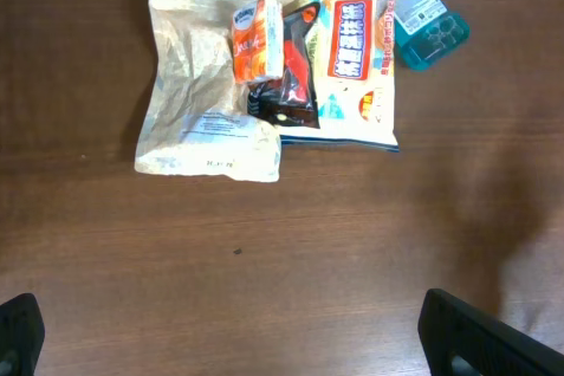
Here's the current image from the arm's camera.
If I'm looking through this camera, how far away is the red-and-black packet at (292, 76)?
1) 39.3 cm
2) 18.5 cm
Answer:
1)
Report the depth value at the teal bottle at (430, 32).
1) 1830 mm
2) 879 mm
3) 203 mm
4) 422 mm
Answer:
4)
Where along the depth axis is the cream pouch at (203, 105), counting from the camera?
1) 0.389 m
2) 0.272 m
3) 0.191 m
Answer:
1)
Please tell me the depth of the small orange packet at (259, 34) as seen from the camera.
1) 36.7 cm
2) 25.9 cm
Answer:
1)
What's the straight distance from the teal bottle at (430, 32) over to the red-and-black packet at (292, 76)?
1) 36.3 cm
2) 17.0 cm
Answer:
2)
